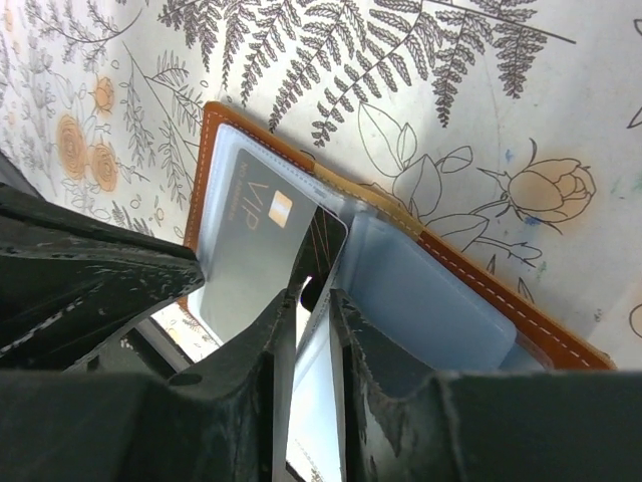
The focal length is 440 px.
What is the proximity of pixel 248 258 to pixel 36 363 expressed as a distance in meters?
0.086

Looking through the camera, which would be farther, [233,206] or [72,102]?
[72,102]

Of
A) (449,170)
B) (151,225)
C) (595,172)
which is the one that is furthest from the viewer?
(151,225)

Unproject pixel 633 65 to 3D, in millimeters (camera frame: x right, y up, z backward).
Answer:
(67, 38, -94)

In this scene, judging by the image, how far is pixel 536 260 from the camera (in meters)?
0.113

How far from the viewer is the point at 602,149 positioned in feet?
0.328

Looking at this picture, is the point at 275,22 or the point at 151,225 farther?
the point at 151,225

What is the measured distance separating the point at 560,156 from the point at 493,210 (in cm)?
2.1

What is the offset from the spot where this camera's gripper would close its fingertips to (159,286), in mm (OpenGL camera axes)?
(-61, 2, -23)

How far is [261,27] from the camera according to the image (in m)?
0.154

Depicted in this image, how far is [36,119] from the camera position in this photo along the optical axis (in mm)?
287

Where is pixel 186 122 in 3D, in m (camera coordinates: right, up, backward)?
(-0.059, 0.052, -0.190)

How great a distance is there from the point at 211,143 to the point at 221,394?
5.26 inches

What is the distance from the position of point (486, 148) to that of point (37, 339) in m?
0.163

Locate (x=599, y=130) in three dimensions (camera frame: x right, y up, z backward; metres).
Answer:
(0.064, 0.025, -0.100)

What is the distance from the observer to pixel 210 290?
0.189 m

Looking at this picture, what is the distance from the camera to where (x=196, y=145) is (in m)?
0.189

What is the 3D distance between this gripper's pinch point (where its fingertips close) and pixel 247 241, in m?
0.036

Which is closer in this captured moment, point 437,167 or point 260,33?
point 437,167

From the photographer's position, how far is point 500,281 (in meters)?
0.119

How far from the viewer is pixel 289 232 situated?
0.488 feet

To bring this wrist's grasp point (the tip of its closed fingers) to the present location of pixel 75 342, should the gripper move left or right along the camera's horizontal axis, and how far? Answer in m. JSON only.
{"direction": "left", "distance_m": 0.091}

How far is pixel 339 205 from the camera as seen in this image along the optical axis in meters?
0.136

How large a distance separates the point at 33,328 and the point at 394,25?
0.512 ft

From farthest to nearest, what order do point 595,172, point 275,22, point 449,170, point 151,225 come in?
1. point 151,225
2. point 275,22
3. point 449,170
4. point 595,172

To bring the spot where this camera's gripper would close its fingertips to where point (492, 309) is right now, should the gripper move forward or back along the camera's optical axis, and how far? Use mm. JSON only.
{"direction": "back", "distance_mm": 36}

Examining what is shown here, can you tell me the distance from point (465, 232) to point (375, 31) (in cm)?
6.5
